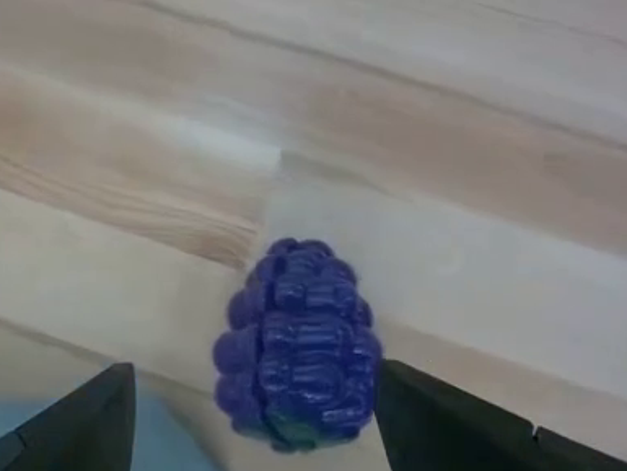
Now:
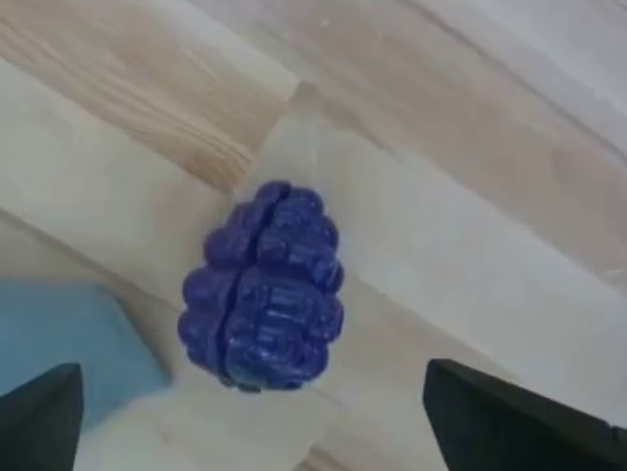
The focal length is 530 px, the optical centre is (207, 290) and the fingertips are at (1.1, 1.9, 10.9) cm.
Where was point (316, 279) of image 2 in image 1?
[342, 312]
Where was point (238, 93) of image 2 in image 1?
[228, 176]
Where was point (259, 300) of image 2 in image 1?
[286, 341]
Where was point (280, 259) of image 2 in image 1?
[300, 299]
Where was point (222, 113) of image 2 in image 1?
[218, 196]
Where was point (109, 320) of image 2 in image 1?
[153, 422]
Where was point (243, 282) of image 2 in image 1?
[266, 327]
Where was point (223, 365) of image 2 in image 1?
[267, 418]
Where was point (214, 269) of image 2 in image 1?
[238, 329]
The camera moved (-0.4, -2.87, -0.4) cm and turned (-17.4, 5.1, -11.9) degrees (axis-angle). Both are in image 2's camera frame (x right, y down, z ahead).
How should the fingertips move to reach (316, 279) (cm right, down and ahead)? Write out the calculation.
Match in image 1: (342, 312)
Lens distortion: small
Without the rotation = (342, 312) rotated by (17.4, -5.1, 11.9) degrees = (305, 173)
Parallax in y = 173 - 279 = -106 px
Pixels from centre = 173 - 290 = -117 px
Depth = (focal length × move down - pixels from centre × move ahead) / parallax = (530 × (-2.87) - (-117) × (-0.4)) / (-106) = (-1521.1 - 46.8) / (-106) = -1567.9 / (-106) = 14.8 cm
Right of the camera = (x - centre x) × depth / focal length = (316 - 207) × 14.8 / 530 = 3.0 cm
Down from the camera = (y - centre y) × depth / focal length = (279 - 290) × 14.8 / 530 = -0.3 cm
From the fingertips = (right, down, depth) - fingertips = (3.0, -0.3, 14.8) - (1.1, 1.9, 10.9) = (1.9, -2.2, 3.9) cm
Between the fingers? no
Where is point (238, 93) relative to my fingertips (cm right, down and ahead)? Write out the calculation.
Match in image 1: (228, 176)
Lens distortion: small
Without the rotation = (228, 176) rotated by (17.4, -5.1, 11.9) degrees = (224, -6)
Parallax in y = -6 - 93 = -99 px
Pixels from centre = -6 - 290 = -296 px
Depth = (focal length × move down - pixels from centre × move ahead) / parallax = (530 × (-2.87) - (-296) × (-0.4)) / (-99) = (-1521.1 - 118.4) / (-99) = -1639.5 / (-99) = 16.6 cm
Right of the camera = (x - centre x) × depth / focal length = (238 - 207) × 16.6 / 530 = 1.0 cm
Down from the camera = (y - centre y) × depth / focal length = (93 - 290) × 16.6 / 530 = -6.2 cm
From the fingertips = (right, down, depth) - fingertips = (1.0, -6.2, 16.6) - (1.1, 1.9, 10.9) = (-0.1, -8.1, 5.7) cm
Between the fingers? no
